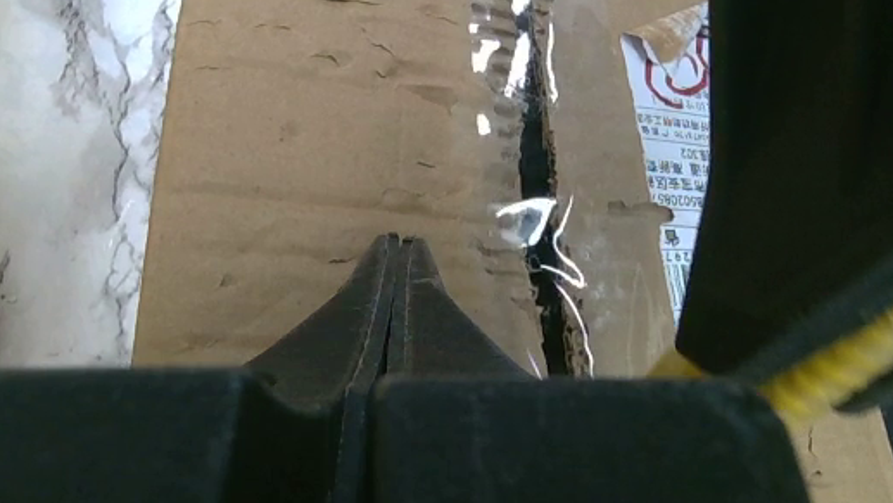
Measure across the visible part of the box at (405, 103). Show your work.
True size ≈ 12.2 cm
Edges: (172, 74), (638, 132)
Size in the image = √((638 - 172)² + (132 - 74)²) = 470 px
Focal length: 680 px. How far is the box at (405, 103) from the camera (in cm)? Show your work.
Depth = focal length · true size / size in the image = 680 · 12.2 / 470 = 17.7 cm
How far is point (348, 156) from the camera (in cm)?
15.8
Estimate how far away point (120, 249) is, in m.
0.310
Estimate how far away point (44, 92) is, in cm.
32.7
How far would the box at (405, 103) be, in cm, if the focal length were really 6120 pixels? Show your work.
Depth = focal length · true size / size in the image = 6120 · 12.2 / 470 = 158.9 cm
